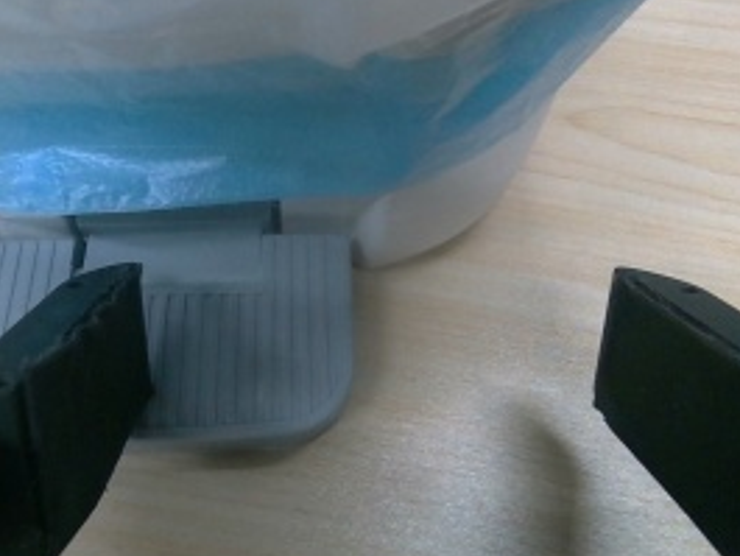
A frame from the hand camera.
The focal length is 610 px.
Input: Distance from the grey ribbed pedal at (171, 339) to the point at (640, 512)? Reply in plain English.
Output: 8.6 cm
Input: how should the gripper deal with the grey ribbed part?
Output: Press down gently on its flat ribbed face and avoid prying it up, since it looks attached to the white body.
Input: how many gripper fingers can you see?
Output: Two gripper fingers are visible.
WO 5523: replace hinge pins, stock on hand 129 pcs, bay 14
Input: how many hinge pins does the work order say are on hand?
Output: 129 pcs
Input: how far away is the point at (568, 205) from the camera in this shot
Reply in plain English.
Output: It's about 14.9 cm away.
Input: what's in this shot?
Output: A white object with a blue band and a grey ribbed pedal-like part sits on a light wood-grain surface, with two black gripper fingers at the sides.
